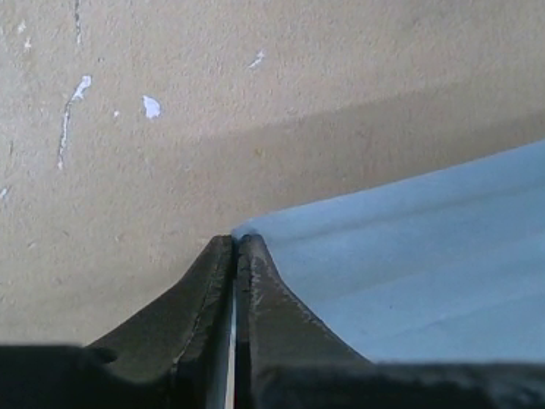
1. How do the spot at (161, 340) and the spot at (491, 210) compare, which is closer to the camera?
The spot at (161, 340)
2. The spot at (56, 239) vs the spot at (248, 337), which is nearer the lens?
The spot at (248, 337)
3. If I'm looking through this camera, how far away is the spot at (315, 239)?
172 mm
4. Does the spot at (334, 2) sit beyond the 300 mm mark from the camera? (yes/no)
No
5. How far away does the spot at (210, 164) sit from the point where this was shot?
186 mm
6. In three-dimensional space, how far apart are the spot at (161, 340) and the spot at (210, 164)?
110 mm
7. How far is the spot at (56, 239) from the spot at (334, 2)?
118 mm
